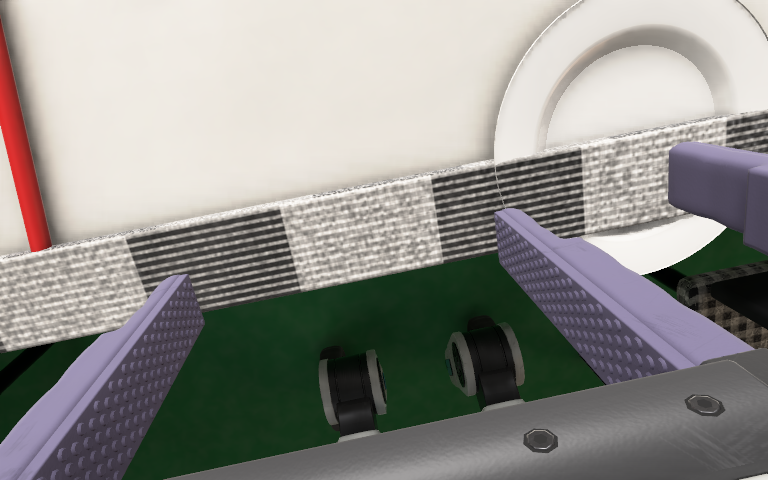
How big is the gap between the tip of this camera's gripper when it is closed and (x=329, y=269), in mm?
235

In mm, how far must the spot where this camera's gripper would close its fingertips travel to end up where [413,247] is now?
237

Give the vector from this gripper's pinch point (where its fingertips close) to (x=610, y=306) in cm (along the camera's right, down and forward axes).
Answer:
(7.1, 0.4, -8.8)

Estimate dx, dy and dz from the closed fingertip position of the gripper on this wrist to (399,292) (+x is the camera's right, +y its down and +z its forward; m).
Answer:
(0.056, 0.128, 1.091)

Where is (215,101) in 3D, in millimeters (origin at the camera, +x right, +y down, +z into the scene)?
(-139, -114, 403)

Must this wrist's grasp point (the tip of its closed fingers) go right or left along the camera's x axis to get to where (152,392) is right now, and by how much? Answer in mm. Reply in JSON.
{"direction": "left", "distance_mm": 57}

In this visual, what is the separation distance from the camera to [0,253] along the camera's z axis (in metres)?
0.426

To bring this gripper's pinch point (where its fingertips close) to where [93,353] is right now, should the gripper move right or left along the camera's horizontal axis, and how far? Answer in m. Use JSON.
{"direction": "left", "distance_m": 0.071}

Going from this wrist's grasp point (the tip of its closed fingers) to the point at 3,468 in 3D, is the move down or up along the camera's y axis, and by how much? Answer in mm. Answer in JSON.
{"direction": "down", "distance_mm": 35}

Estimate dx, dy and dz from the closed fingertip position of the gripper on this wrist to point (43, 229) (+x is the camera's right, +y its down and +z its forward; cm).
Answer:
(-27.2, -2.1, 20.5)

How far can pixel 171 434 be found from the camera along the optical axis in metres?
1.371

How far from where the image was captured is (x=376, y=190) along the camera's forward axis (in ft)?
1.381

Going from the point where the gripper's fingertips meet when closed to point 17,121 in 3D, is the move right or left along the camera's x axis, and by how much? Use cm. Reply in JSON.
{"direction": "left", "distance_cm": 27.2}

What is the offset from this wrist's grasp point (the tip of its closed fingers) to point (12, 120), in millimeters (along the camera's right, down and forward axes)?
(-275, -105, 173)

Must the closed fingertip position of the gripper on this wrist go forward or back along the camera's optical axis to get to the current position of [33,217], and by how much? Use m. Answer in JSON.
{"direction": "forward", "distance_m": 0.197}

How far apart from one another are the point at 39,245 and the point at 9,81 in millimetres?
132

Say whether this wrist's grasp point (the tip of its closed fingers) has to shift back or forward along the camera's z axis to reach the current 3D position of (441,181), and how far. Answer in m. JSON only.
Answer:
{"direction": "forward", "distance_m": 0.216}

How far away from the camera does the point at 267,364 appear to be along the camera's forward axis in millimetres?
1329
